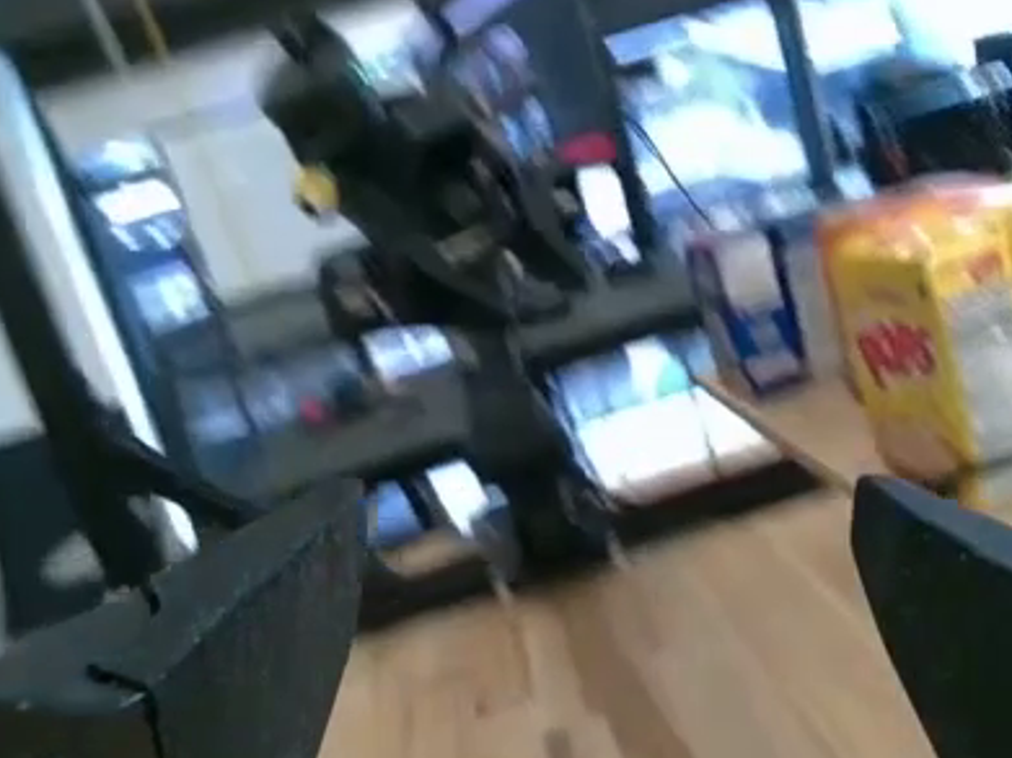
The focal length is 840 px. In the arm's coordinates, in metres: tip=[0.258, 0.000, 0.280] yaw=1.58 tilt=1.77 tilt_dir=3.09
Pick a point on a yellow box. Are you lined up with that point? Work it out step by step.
Yellow box: at (927, 291)
Spot straight below the gripper: below the picture
Error right in the picture ≈ 0.151 m
Error up in the picture ≈ 0.251 m
Picture right, in the arm's axes = (cos(yaw), sin(yaw)) = (cos(1.58), sin(1.58)) = (-0.009, 1.000)
Picture up, in the arm's axes = (-sin(yaw), cos(yaw)) = (-1.000, -0.009)
Move = error right * picture right + error up * picture up = 0.151 * (-0.009, 1.000) + 0.251 * (-1.000, -0.009) = (-0.252, 0.149) m
Target = tip + move = (0.258, 0.000) + (-0.252, 0.149) = (0.006, 0.149) m
Distance to move = sqrt((-0.252)^2 + 0.149^2) = 0.293 m
Lined up (within 0.02 m)? 0.293 >= 0.02, so no
